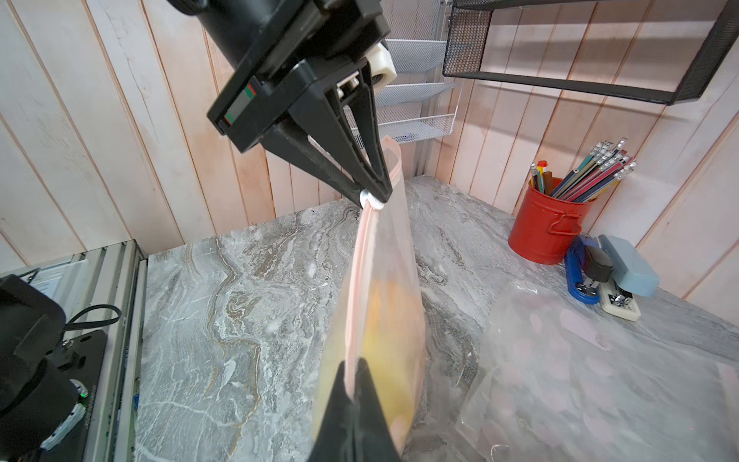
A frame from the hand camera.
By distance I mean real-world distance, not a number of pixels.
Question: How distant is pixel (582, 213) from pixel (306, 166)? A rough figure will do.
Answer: 18in.

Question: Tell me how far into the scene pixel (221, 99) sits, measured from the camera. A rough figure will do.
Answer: 6in.

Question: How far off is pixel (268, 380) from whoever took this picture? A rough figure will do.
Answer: 12in.

